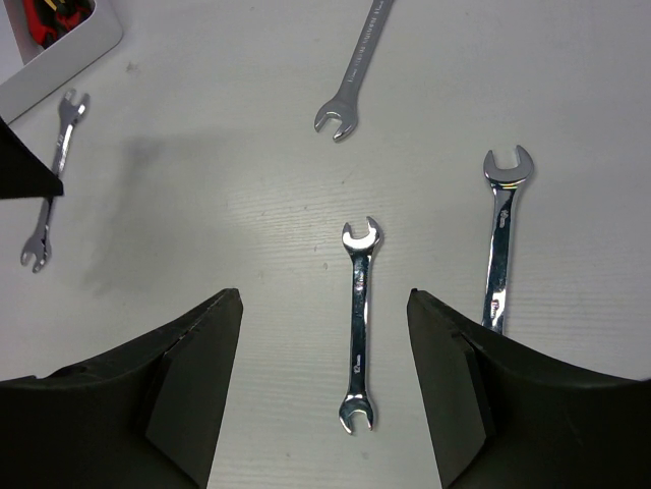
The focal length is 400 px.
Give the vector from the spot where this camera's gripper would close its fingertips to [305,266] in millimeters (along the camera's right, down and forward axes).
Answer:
(-12, -3, 155)

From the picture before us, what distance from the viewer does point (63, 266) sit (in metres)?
0.371

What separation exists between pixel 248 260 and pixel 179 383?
23.0 centimetres

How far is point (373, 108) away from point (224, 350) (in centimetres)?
25.0

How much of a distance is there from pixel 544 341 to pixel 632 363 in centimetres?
4.7

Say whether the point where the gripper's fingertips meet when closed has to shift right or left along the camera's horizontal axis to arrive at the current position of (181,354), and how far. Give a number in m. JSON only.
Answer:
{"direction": "left", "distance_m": 0.032}

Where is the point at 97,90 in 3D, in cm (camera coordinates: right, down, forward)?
(-23.6, -16.0, 41.6)

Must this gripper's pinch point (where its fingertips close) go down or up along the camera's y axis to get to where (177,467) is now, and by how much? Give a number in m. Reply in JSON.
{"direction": "down", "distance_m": 0.030}

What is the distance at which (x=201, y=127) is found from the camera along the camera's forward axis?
365mm

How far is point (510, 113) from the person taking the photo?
28.8 cm

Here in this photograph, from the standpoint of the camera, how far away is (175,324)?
0.106 m

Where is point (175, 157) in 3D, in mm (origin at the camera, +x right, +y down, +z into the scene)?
(-134, -78, 365)

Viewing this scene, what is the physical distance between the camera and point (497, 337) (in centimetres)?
9.4

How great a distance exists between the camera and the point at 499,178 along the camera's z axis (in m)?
0.277

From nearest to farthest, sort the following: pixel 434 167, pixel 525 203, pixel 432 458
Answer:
pixel 432 458 < pixel 525 203 < pixel 434 167

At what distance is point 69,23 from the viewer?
0.425 meters

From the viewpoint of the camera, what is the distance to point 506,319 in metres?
0.256

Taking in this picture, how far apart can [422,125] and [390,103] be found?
33mm

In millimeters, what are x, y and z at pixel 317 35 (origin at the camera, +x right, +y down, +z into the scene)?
(-4, -184, 353)

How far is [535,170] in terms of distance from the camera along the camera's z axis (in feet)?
0.897

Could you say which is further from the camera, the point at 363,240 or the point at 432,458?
the point at 363,240

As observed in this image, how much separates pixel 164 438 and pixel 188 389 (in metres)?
0.015

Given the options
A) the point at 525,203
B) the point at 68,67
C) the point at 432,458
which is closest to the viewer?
the point at 432,458

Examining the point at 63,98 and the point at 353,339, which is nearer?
the point at 353,339

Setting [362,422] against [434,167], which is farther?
[434,167]

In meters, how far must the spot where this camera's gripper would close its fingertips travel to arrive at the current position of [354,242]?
0.149

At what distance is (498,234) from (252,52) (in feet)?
0.886
